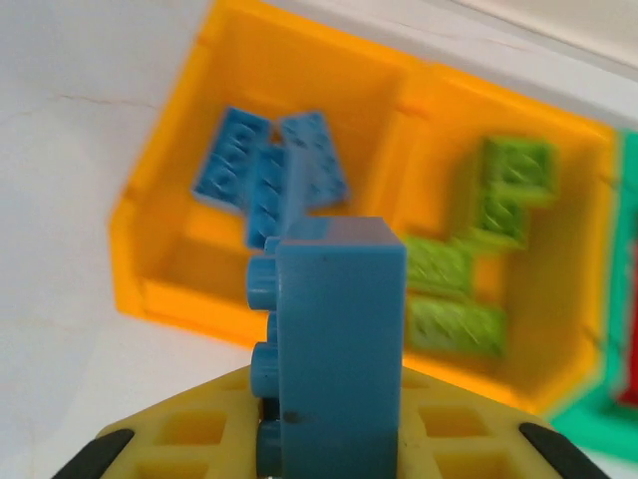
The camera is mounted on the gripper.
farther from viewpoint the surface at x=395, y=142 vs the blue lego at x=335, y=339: The surface at x=395, y=142.
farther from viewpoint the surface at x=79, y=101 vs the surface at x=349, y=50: The surface at x=79, y=101.
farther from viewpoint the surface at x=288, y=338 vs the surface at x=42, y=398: The surface at x=42, y=398.
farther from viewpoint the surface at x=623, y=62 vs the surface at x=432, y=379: The surface at x=623, y=62.
